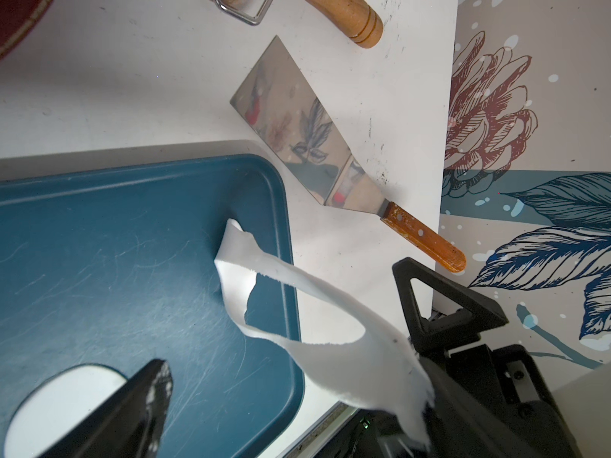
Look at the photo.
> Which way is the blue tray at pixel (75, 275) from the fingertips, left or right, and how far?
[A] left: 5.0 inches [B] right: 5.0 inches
[A] left: 5.0 inches
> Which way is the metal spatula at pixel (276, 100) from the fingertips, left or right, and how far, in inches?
Left: 0.6 inches.
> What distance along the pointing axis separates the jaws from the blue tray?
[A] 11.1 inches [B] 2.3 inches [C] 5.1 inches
[B] 2.3 inches
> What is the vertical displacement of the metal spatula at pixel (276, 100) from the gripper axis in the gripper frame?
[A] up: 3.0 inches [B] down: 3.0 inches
[A] up: 3.0 inches
